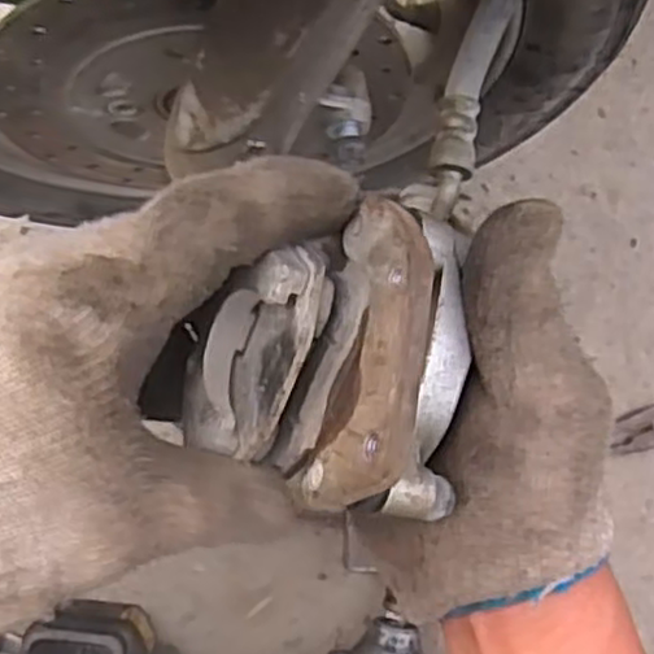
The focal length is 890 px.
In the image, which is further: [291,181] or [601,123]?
[601,123]

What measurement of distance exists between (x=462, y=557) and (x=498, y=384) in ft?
0.191

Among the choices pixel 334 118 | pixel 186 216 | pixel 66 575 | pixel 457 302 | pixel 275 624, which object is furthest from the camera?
pixel 275 624

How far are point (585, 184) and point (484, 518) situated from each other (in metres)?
0.417

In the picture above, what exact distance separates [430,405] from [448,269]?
39mm

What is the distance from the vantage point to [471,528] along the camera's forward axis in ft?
0.858

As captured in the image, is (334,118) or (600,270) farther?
(600,270)

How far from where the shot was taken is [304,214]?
23.8 centimetres

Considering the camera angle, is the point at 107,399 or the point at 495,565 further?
the point at 495,565

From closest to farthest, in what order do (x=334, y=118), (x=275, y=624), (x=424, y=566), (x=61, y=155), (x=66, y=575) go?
(x=66, y=575) → (x=424, y=566) → (x=334, y=118) → (x=61, y=155) → (x=275, y=624)

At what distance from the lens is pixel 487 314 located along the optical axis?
24.3 centimetres

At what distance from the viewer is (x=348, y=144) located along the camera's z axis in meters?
0.340

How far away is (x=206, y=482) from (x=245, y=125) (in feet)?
0.416

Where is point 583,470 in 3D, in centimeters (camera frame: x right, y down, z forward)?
(7.3, 4.1, 24.8)

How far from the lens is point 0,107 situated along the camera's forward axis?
0.371 meters

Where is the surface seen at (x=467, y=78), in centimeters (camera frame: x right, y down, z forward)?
(4.3, -7.6, 27.4)

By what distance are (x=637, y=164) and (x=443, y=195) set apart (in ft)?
1.355

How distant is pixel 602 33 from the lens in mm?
383

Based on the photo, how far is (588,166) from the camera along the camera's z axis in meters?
0.620

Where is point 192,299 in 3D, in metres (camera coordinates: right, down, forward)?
(-0.034, -0.007, 0.223)

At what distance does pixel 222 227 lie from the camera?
8.85 inches

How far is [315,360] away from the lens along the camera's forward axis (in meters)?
0.242

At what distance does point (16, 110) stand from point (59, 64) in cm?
4.0
